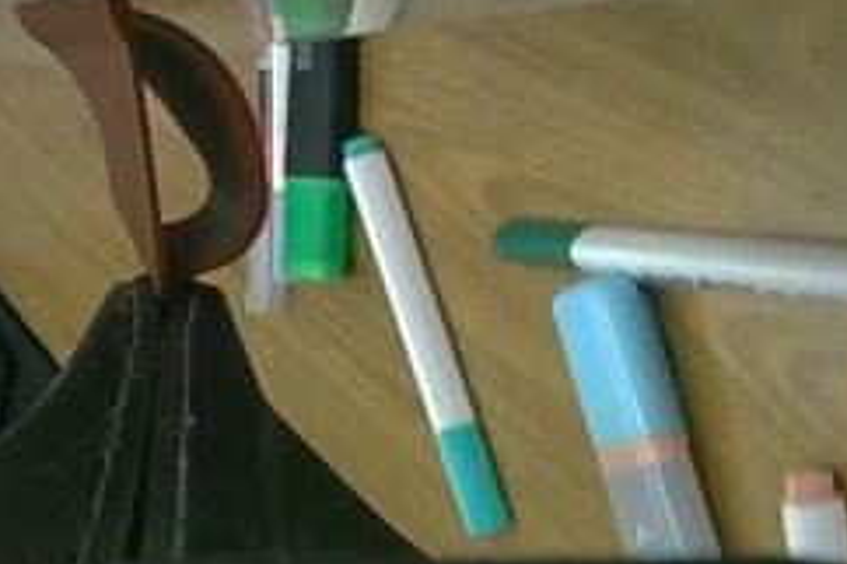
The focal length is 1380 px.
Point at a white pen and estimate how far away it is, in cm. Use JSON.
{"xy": [463, 443], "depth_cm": 38.8}
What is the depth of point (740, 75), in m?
0.318
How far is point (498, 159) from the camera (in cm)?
38.6
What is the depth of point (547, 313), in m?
0.371
